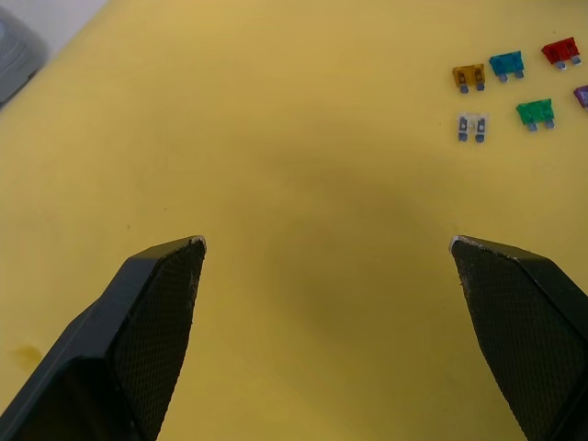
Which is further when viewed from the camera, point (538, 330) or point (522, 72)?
point (522, 72)

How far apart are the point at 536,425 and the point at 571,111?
185mm

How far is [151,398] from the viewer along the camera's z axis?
69 millimetres

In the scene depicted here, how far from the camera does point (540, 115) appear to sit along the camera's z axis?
188 millimetres

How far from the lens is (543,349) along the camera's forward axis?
0.215 ft

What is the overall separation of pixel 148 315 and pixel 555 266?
0.080 metres

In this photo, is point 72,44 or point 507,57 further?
point 72,44

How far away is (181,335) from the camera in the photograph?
0.279ft

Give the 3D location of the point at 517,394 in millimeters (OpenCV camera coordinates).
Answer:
(46, 36, 73)

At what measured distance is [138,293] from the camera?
65 millimetres

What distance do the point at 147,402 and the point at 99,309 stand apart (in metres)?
0.021

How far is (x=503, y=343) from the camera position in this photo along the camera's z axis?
7.8cm

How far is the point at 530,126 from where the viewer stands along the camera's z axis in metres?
0.188

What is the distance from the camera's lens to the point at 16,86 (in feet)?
1.152

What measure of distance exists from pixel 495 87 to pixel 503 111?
17 millimetres

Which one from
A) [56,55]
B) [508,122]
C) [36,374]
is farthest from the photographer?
[56,55]

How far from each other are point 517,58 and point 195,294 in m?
0.218

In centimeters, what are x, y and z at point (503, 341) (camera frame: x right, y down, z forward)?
(4.6, 2.7, 7.8)

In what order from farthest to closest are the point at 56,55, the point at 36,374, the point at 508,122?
the point at 56,55, the point at 508,122, the point at 36,374

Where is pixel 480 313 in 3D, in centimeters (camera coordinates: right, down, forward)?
(4.6, 2.4, 9.0)

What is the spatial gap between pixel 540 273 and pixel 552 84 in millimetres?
179

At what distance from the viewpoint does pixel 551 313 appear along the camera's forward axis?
6.4 cm
